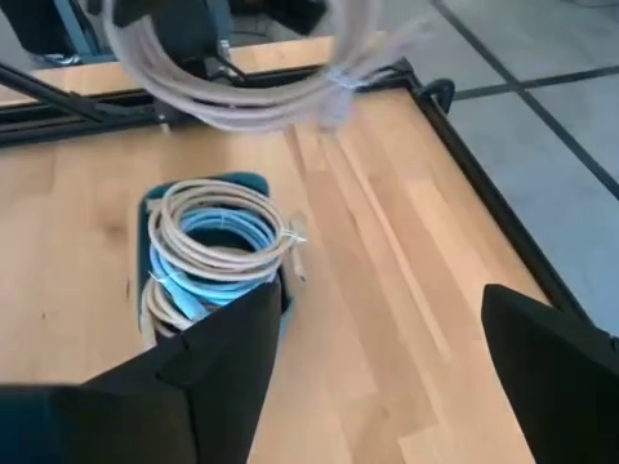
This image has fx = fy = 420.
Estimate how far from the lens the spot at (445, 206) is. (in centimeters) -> 58.0 cm
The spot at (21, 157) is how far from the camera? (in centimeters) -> 64.0 cm
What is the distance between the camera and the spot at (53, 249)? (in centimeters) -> 54.5 cm
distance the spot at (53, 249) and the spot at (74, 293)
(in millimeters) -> 76 mm
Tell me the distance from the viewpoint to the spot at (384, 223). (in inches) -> 22.2 in
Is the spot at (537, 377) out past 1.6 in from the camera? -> Yes
